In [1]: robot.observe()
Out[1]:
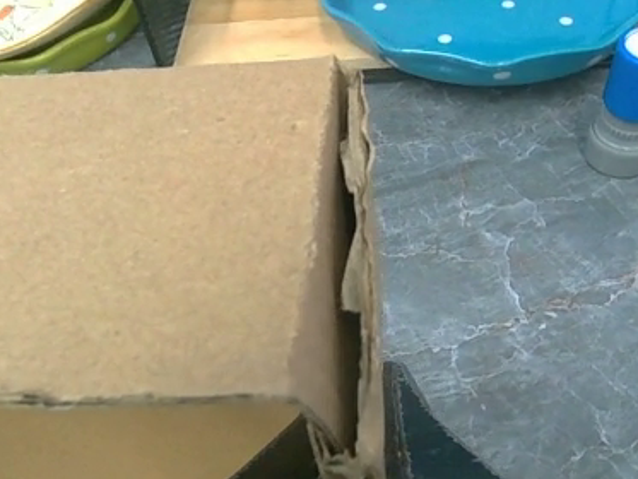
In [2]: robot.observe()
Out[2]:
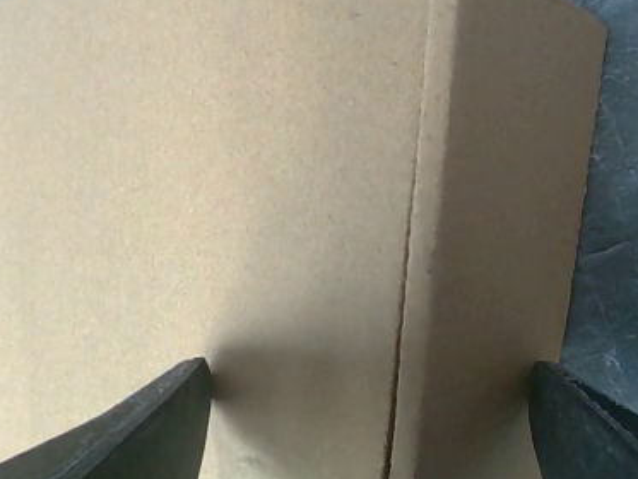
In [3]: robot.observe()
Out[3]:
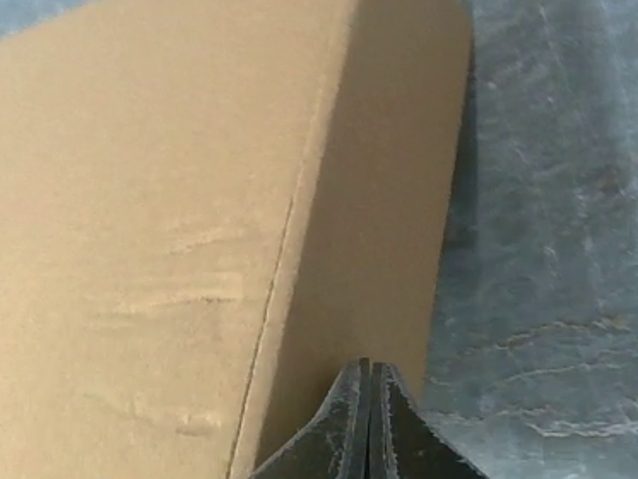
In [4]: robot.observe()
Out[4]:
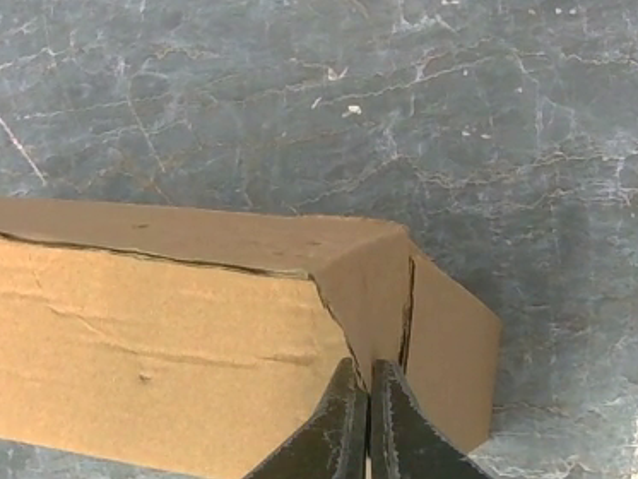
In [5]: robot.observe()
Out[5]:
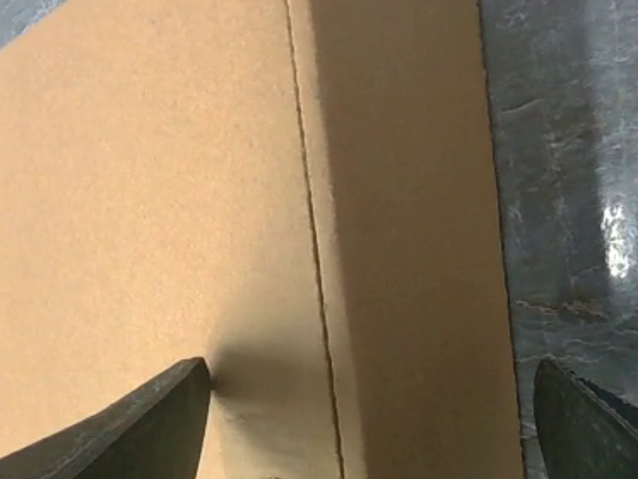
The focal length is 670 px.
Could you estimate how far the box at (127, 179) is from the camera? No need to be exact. Around 170 mm.
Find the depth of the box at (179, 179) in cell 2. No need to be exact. Around 156 mm.
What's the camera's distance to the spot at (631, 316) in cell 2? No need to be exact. Around 143 mm.
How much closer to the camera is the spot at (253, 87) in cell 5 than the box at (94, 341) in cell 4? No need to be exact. 53 mm.
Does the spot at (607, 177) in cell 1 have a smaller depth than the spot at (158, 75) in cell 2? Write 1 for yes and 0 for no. 0
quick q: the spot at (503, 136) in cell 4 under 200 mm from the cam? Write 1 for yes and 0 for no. 0
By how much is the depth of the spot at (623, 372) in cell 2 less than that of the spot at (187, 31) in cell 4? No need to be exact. 278 mm.
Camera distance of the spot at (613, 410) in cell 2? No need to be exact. Around 104 mm.
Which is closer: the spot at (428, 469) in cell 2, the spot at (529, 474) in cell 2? The spot at (428, 469) in cell 2.
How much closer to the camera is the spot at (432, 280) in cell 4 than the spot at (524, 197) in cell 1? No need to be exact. 95 mm.
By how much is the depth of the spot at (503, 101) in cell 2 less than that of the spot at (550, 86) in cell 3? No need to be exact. 85 mm.
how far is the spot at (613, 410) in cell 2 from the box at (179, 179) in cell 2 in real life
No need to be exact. Around 103 mm.
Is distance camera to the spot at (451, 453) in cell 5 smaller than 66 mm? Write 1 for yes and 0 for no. 0
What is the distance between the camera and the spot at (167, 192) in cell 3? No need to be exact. Around 176 mm.
